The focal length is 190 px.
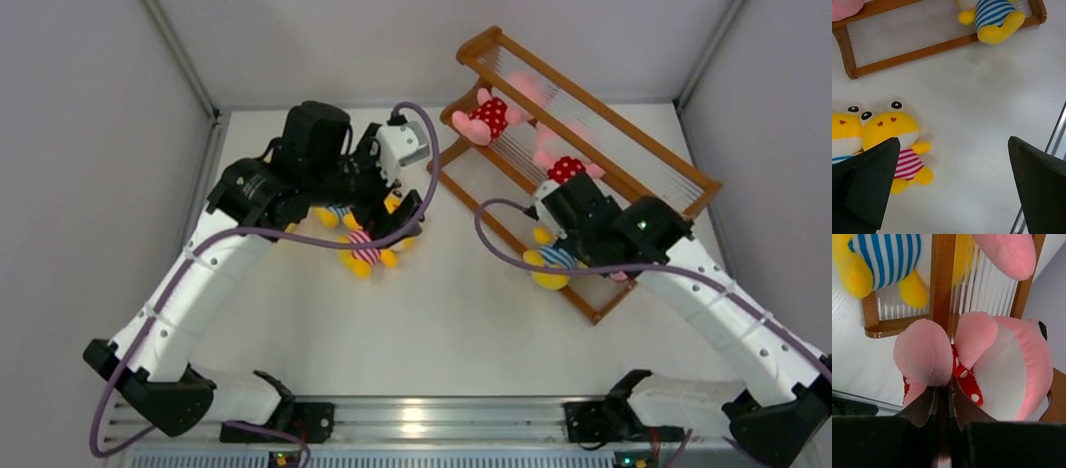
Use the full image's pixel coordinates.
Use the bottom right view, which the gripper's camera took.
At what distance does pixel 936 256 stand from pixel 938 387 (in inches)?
4.46

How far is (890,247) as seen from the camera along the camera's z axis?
0.632 feet

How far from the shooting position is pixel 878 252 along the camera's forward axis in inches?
7.45

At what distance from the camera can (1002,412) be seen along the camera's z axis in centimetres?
14.2

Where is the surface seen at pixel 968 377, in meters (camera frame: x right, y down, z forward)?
(0.015, 0.021, 0.145)

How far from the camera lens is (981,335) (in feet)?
0.456

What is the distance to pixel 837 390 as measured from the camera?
34.3 cm

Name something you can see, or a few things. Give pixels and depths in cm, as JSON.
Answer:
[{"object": "brown wooden shelf", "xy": [942, 283], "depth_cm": 17.6}, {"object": "pink stuffed toy", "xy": [1008, 366], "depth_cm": 14.1}]

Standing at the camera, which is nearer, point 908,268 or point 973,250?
point 973,250

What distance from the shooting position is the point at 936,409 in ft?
0.272

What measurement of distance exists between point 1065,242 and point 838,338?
1.980 ft

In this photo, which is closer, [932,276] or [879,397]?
[932,276]

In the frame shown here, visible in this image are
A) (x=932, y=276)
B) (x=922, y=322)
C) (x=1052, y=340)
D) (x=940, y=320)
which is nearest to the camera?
(x=922, y=322)

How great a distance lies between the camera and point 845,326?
298mm

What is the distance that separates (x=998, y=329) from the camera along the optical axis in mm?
145

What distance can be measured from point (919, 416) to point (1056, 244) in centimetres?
57.9

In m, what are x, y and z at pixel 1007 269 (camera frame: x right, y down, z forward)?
(0.045, -0.062, 0.145)

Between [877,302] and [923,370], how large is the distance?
0.223 metres
